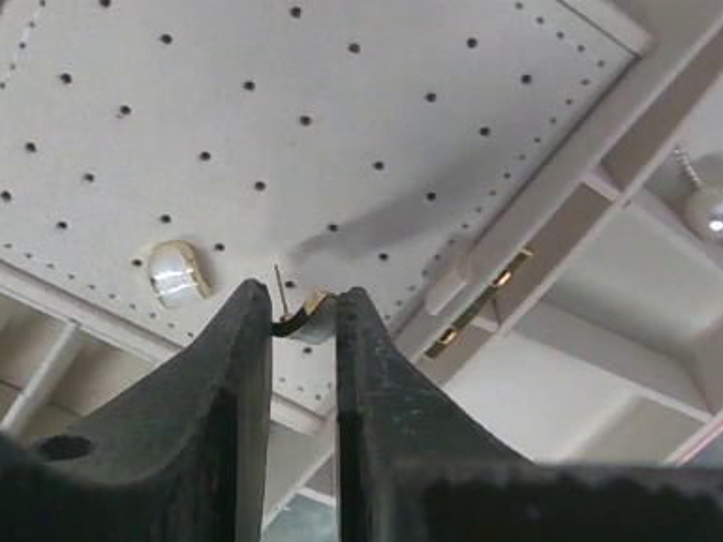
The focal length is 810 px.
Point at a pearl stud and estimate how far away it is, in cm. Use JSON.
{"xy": [179, 271], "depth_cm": 16.0}
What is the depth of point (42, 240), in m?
0.159
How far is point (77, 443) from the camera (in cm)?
7.5
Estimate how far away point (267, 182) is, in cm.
15.4
